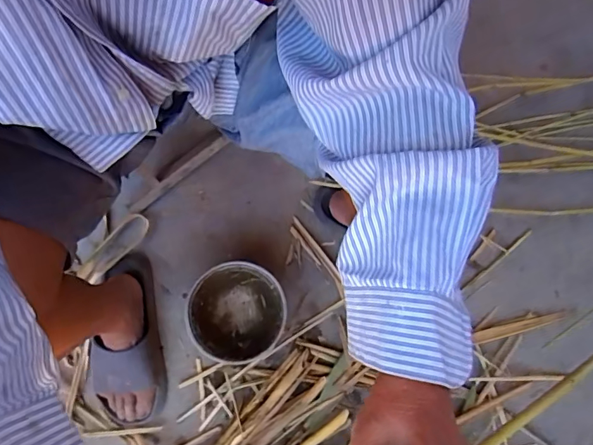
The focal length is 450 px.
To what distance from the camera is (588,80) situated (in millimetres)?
946

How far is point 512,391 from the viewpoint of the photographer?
2.627 ft

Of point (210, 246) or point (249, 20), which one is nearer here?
point (249, 20)

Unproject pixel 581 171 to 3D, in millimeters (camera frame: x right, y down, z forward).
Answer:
(573, -102, 902)

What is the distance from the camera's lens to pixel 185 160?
83.6 cm

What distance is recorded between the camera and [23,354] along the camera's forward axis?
29.4 cm

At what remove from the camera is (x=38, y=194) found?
16.46 inches

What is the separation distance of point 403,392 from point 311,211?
57.8 centimetres

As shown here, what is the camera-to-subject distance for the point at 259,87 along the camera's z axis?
0.465m

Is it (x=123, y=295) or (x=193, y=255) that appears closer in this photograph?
(x=123, y=295)

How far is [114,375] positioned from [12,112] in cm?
53.5

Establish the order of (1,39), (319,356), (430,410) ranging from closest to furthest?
1. (1,39)
2. (430,410)
3. (319,356)

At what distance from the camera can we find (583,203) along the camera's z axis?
2.974 feet

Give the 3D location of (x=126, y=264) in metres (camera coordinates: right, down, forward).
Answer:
(-0.292, 0.072, 0.772)

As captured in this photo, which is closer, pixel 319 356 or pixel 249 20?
pixel 249 20

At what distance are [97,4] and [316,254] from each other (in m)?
0.595

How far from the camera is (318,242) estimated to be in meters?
0.836

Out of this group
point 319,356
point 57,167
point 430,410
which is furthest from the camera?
point 319,356

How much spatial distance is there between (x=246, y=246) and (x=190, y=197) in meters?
0.141

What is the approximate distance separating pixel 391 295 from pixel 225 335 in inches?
20.30

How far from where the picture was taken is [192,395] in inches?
30.24

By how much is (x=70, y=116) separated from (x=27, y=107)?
1.12 inches

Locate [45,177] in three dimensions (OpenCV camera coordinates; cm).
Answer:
(-23.7, -4.2, 42.2)
